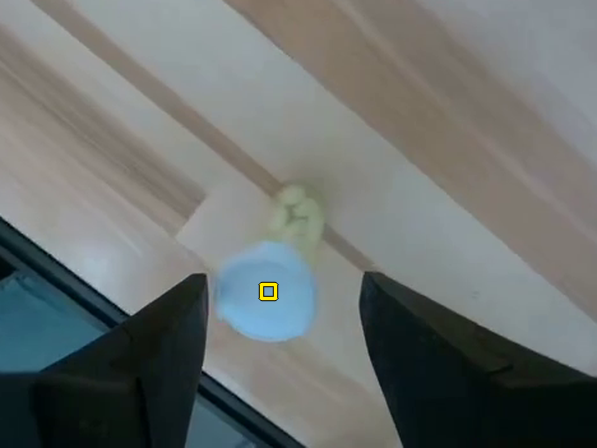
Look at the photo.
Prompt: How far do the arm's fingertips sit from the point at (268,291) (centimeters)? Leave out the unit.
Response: 0.5

